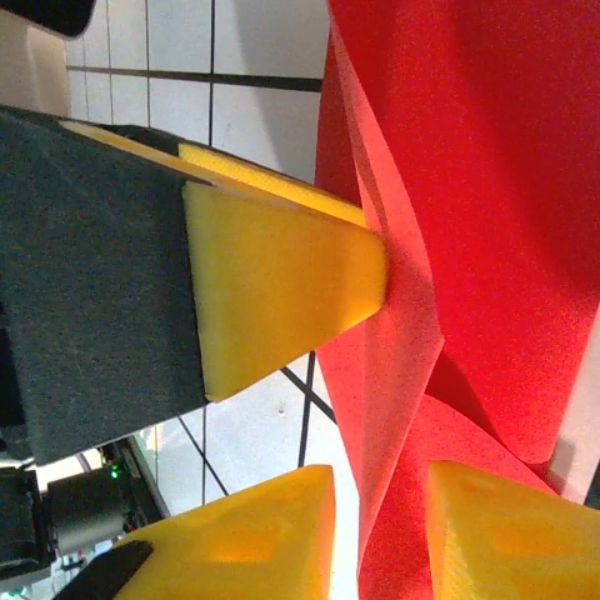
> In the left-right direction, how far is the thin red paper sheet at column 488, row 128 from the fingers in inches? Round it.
right by 1
